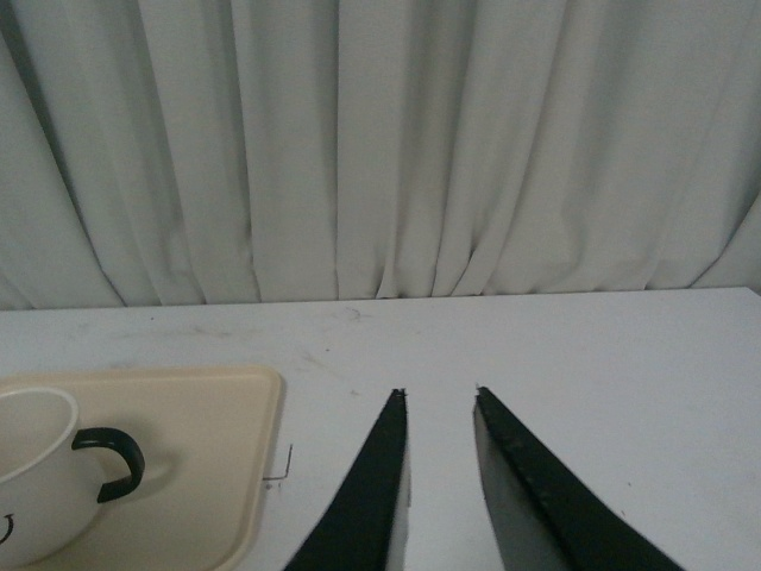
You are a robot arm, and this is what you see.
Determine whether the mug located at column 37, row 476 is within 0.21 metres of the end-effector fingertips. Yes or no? no
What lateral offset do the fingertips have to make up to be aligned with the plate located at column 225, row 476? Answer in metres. left 0.138 metres
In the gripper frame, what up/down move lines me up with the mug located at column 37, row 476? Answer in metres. down 0.171 metres
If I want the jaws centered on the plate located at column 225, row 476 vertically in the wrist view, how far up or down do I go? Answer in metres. down 0.259 metres
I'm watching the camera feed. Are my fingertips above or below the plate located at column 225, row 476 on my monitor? above
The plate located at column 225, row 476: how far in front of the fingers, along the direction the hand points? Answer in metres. approximately 0.185 metres
